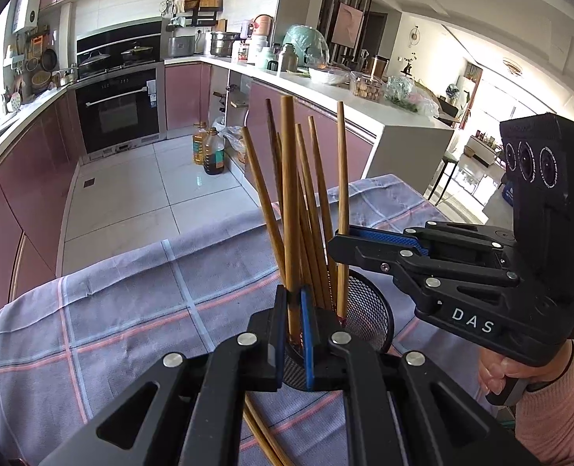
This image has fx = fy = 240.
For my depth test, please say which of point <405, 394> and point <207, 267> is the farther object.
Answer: Point <207, 267>
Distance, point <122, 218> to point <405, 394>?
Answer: 1.62 m
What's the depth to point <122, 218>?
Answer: 1.26 m
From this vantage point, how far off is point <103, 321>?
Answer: 0.20 m
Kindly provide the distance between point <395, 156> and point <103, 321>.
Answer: 0.82 m
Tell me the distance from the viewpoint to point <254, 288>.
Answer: 0.27 m
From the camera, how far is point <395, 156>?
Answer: 0.69 m
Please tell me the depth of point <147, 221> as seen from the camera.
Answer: 1.28 m
